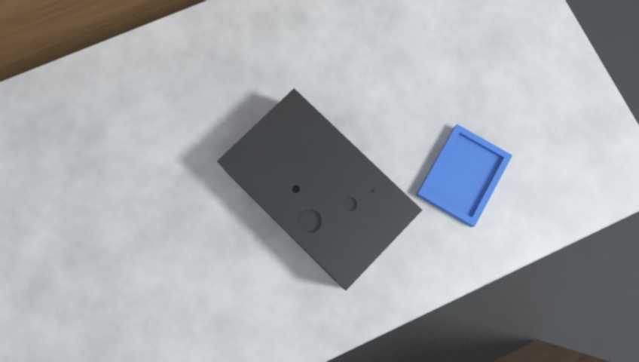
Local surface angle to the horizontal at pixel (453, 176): 0 degrees
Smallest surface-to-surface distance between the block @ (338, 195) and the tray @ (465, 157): 2.5 centimetres
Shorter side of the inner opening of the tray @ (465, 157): 6.5 centimetres
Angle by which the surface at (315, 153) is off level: 0 degrees
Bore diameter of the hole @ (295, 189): 0.9 centimetres
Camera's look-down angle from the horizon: 79 degrees
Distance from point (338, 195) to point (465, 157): 18.9 centimetres
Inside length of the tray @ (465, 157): 9.1 centimetres
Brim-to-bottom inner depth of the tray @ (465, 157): 0.8 centimetres
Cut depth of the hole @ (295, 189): 1.3 centimetres
